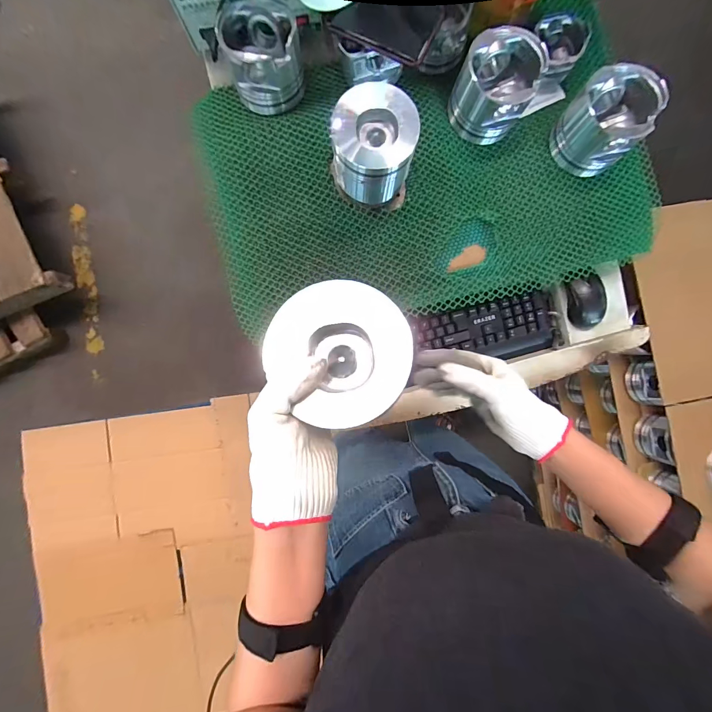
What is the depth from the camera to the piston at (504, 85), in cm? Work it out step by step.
Edges: (522, 27), (471, 143)
Physical size across the line of sight ≈ 18.9 cm
Size in pixels = √((522 - 471)² + (143 - 27)²) = 127 px
Focal length ≈ 360 px
Depth = focal length × physical size / size in pixels = 360 × 18.9 / 127 = 53.6 cm
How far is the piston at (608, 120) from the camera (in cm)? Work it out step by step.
Edges: (649, 68), (568, 172)
Physical size across the line of sight ≈ 19.6 cm
Size in pixels = √((649 - 568)² + (172 - 68)²) = 132 px
Depth = focal length × physical size / size in pixels = 360 × 19.6 / 132 = 53.5 cm
